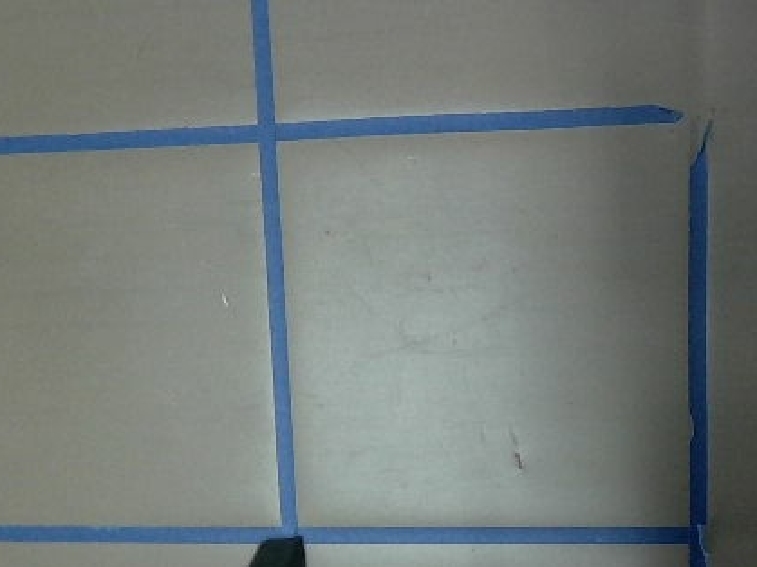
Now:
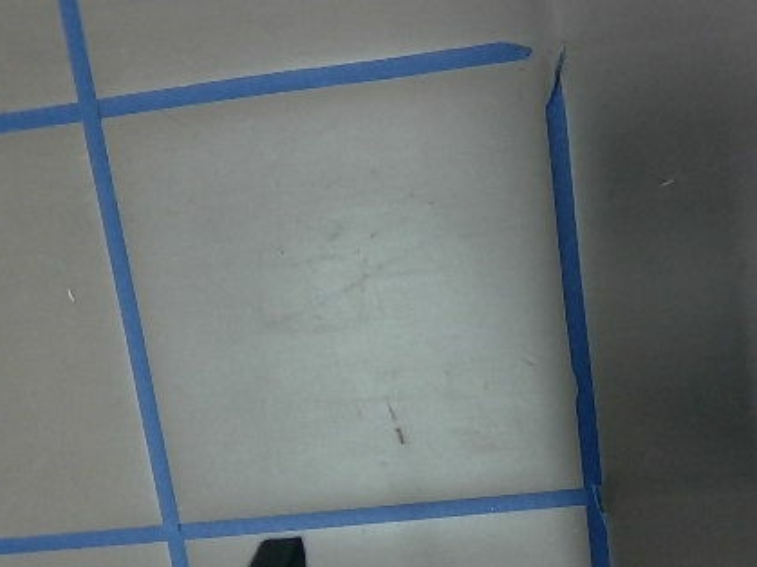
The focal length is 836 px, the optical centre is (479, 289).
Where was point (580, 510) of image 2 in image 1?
[683, 548]
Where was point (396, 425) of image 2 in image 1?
[516, 450]
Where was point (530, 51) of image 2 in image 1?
[681, 116]
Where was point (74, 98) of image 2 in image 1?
[255, 120]
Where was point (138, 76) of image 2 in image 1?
[316, 106]
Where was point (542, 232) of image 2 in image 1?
[675, 281]
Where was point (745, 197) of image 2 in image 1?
out of view
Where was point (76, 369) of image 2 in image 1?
[220, 370]
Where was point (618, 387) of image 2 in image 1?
[732, 433]
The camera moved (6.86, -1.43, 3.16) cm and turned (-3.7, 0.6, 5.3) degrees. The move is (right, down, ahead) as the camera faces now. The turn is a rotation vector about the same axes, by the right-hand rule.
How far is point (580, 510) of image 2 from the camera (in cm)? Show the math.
Same point in image 1: (683, 548)
Lens distortion: small
Without the rotation = (683, 548) rotated by (3.7, -0.6, -5.3) degrees = (691, 470)
Parallax in x = 691 - 580 = 111 px
Pixels from centre = 691 - 479 = 212 px
Depth = (focal length * move right - pixels from centre * move ahead) / parallax = (836 * 6.86 - 212 * 3.16) / 111 = (5734.96 - 669.92) / 111 = 5065.04 / 111 = 45.6 cm
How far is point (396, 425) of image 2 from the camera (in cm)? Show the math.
Same point in image 1: (516, 450)
Lens distortion: small
Without the rotation = (516, 450) rotated by (3.7, -0.6, -5.3) degrees = (519, 391)
Parallax in x = 519 - 396 = 123 px
Pixels from centre = 519 - 479 = 40 px
Depth = (focal length * move right - pixels from centre * move ahead) / parallax = (836 * 6.86 - 40 * 3.16) / 123 = (5734.96 - 126.4) / 123 = 5608.56 / 123 = 45.6 cm
